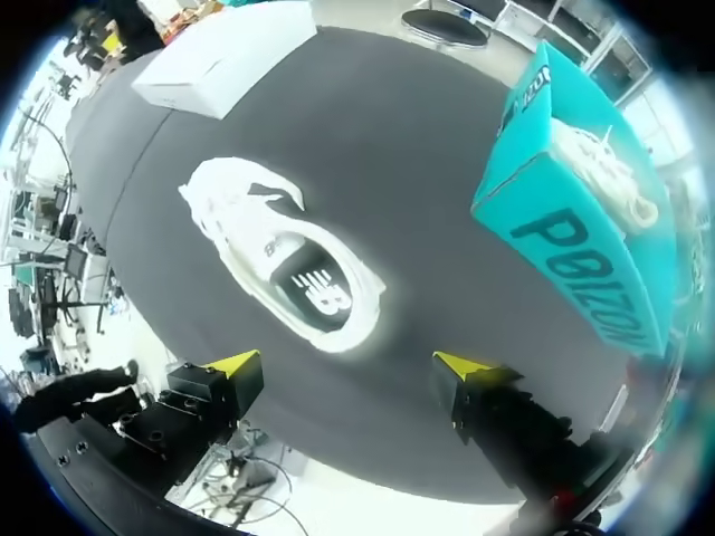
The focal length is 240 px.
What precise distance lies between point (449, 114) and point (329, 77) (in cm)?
20.1

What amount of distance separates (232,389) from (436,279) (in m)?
0.234

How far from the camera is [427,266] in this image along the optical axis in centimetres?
26.0

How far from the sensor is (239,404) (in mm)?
84

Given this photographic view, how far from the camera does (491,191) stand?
0.199 m

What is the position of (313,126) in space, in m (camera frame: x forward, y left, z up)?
(0.283, 0.051, 0.201)

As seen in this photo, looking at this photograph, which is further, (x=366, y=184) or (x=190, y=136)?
(x=190, y=136)

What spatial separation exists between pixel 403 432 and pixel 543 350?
0.229 metres

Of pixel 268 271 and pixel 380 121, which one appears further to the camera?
pixel 380 121

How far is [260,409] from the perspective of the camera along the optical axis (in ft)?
0.877

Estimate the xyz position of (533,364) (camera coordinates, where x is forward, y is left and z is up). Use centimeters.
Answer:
(23.9, -25.9, -13.2)

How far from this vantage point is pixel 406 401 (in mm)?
253

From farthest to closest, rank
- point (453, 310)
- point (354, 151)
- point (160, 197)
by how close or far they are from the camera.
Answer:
point (160, 197)
point (354, 151)
point (453, 310)

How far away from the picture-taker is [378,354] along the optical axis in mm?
259

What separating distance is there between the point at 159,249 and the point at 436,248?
0.417 metres

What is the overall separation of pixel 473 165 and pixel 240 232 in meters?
0.291

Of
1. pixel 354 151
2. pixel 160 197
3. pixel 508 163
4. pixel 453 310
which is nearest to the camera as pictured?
pixel 508 163

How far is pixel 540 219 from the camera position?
16.6 cm

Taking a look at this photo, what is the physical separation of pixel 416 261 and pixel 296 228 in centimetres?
14.1

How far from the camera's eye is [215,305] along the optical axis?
0.280 meters

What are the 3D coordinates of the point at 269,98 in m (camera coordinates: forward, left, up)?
(0.294, 0.131, 0.282)

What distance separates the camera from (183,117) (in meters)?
0.312
